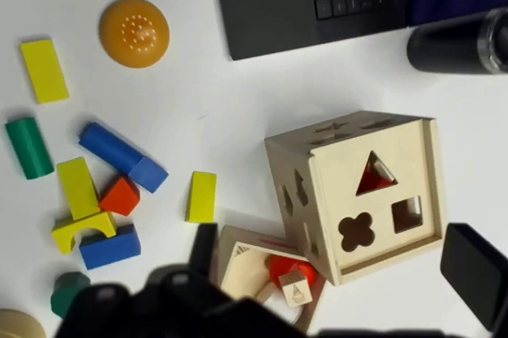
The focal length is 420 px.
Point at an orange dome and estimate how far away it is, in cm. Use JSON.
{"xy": [134, 32], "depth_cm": 42.2}
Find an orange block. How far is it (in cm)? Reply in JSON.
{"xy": [121, 197], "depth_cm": 45.5}
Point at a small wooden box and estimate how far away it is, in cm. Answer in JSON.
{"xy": [382, 204], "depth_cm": 44.4}
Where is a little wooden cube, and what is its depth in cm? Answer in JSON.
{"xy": [296, 290], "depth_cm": 49.8}
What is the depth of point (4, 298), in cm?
47.6
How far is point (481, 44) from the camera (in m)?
0.456
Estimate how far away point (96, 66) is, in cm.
44.0
